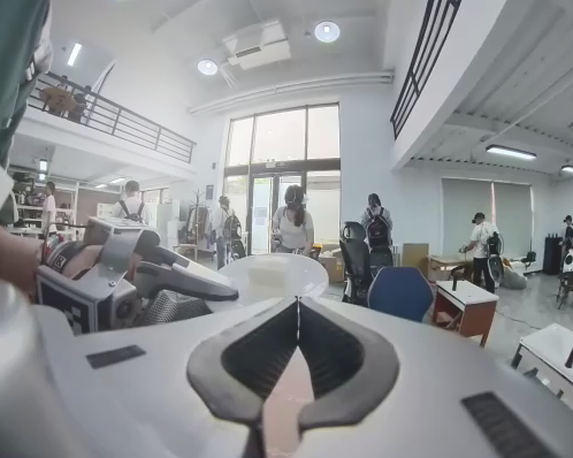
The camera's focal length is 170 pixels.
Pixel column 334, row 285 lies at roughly 9 ft from the camera.
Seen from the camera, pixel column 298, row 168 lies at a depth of 14 ft.
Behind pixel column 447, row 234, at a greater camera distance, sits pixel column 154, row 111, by 2 ft.
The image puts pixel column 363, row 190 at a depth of 12 ft.
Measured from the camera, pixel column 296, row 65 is 12 ft away.
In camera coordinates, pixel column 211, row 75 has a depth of 13 ft.
